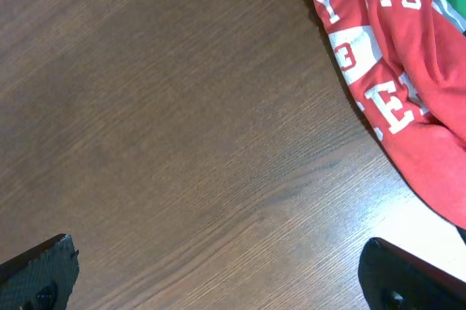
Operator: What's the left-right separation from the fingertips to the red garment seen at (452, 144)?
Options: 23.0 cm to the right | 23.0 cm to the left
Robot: 23.0 cm to the right
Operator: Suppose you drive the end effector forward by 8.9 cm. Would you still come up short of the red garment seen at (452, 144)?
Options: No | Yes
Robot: Yes
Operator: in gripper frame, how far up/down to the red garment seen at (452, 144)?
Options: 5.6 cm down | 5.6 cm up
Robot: 5.6 cm down
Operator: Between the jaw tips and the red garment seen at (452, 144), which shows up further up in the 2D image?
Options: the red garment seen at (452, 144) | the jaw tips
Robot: the red garment seen at (452, 144)
